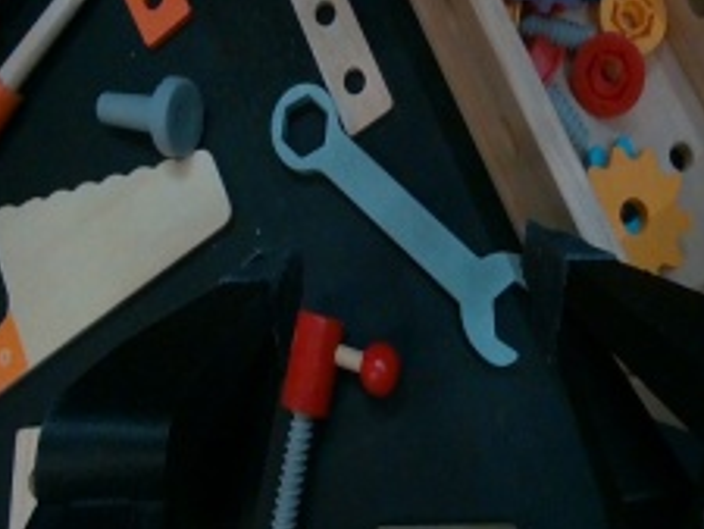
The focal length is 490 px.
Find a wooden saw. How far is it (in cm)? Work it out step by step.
Location: (98, 251)
Edge pixels: (41, 201), (116, 301)
Span in pixels = √((116 - 41)² + (301 - 201)²) = 125 px
Physical span ≈ 6.2 cm
Distance = focal length · physical span / span in pixels = 490 · 6.2 / 125 = 24.3 cm
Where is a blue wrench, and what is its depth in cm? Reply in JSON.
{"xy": [395, 205], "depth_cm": 25.5}
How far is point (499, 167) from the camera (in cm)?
24.3
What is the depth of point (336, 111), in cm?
26.6
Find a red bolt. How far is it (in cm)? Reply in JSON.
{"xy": [317, 392], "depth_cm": 22.4}
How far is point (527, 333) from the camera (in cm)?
24.7
